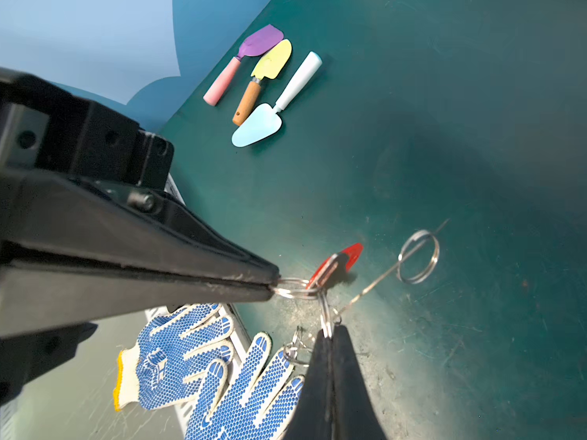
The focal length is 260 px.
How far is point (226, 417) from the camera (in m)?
0.329
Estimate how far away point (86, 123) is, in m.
0.099
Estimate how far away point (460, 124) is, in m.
0.339
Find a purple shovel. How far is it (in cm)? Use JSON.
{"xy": [268, 36], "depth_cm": 54.3}
